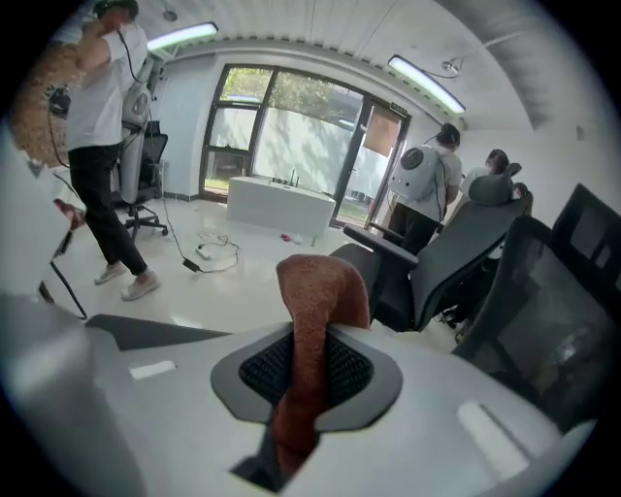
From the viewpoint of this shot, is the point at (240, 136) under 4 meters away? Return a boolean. true
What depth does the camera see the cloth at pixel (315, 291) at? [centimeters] The camera is 9.7 centimeters from the cloth at pixel (315, 291).
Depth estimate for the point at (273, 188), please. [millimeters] Approximately 1772 millimeters.
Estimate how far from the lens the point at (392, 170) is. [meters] 2.452 meters, roughly.
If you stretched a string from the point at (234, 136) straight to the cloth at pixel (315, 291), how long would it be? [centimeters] Somewhere around 307.7 centimeters.
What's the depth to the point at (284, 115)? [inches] Roughly 77.4 inches.
